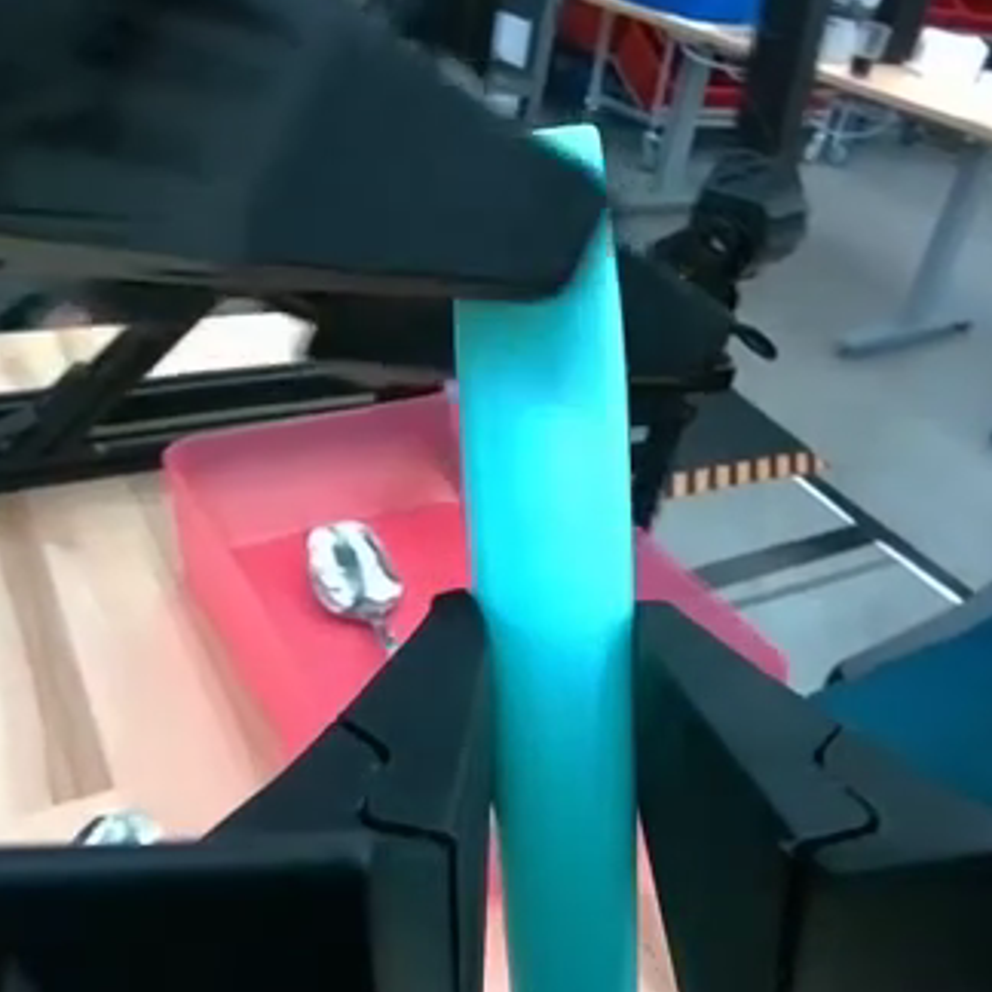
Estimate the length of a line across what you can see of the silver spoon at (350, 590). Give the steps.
Actual size: about 3.8 cm
Edge pixels: (324, 605), (391, 569)
Size in pixels = sqrt((391 - 324)^2 + (605 - 569)^2) = 76 px
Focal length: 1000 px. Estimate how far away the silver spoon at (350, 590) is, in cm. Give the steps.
Depth = focal length * actual size / size in pixels = 1000 * 3.8 / 76 = 50.0 cm
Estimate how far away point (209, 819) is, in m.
0.38
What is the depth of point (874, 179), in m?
5.11
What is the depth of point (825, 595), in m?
2.08
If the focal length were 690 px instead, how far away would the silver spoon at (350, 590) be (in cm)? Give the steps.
Depth = focal length * actual size / size in pixels = 690 * 3.8 / 76 = 34.5 cm
